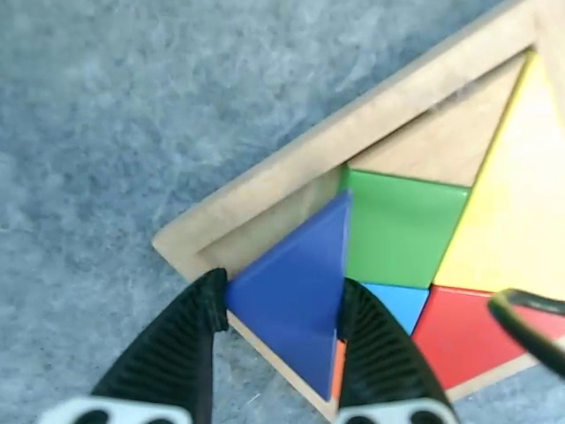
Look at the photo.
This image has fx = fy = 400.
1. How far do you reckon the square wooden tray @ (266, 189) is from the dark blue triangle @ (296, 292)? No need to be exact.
Taking depth into account, the square wooden tray @ (266, 189) and the dark blue triangle @ (296, 292) are 3 centimeters apart.
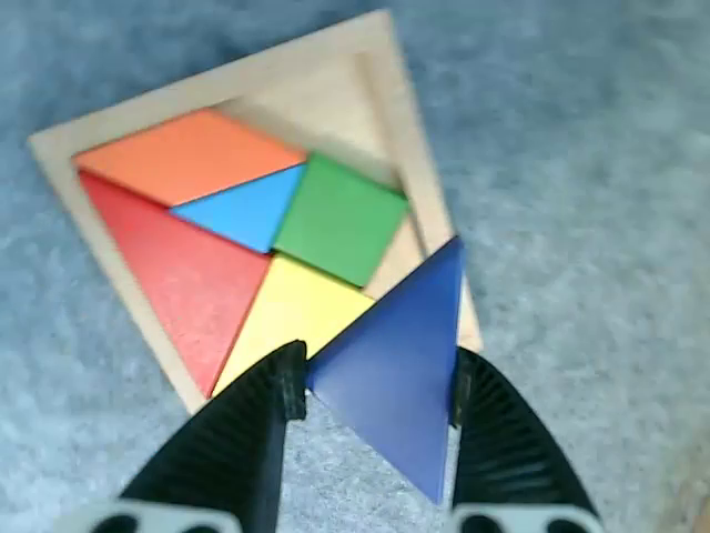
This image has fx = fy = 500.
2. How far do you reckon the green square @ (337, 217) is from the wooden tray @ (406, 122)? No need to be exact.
Taking depth into account, the green square @ (337, 217) and the wooden tray @ (406, 122) are 4 centimeters apart.
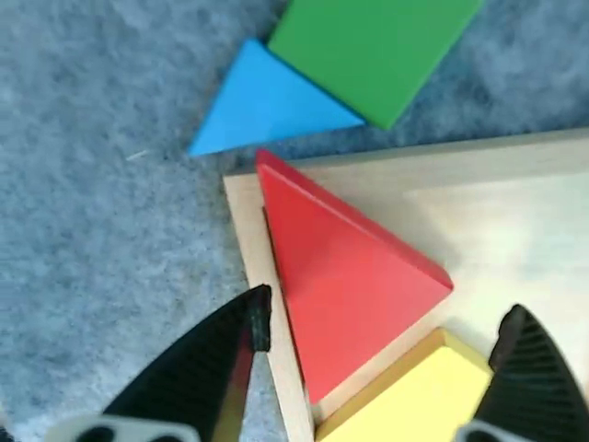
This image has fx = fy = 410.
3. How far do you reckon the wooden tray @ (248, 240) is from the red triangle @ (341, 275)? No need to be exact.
Taking depth into account, the wooden tray @ (248, 240) and the red triangle @ (341, 275) are 3 centimeters apart.
